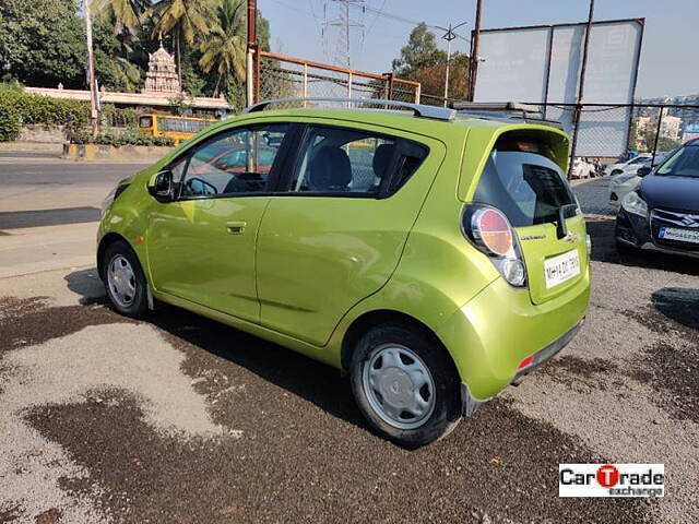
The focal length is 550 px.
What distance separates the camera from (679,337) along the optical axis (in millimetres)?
4480

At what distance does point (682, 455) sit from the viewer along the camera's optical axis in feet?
9.25

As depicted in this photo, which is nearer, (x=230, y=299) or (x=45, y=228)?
(x=230, y=299)

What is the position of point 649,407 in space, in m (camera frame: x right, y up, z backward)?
(1.83, -0.89, -3.32)

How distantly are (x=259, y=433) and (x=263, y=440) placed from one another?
7cm

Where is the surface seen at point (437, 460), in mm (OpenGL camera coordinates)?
(438, -988, -2717)

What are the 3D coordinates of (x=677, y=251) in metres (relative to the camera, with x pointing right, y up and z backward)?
(3.83, 0.12, -6.36)

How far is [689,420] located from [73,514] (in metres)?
3.25

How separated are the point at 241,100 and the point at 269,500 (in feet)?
201

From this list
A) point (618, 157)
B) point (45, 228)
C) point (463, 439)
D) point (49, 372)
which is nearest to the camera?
point (463, 439)

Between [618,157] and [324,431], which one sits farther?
[618,157]

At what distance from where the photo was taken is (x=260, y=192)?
3352mm

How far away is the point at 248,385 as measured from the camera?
11.3 feet

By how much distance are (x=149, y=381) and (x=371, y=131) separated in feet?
6.84

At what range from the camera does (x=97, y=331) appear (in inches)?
168

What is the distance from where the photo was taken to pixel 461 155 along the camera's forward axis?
2658mm

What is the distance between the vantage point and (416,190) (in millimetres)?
2707

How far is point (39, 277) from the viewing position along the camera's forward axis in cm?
570

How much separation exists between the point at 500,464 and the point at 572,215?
1557mm

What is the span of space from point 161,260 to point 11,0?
5022 cm

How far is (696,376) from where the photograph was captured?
12.4 feet

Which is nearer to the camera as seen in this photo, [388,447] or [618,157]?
[388,447]

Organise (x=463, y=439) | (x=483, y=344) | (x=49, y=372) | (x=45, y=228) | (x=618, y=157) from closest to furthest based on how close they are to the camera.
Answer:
(x=483, y=344), (x=463, y=439), (x=49, y=372), (x=45, y=228), (x=618, y=157)
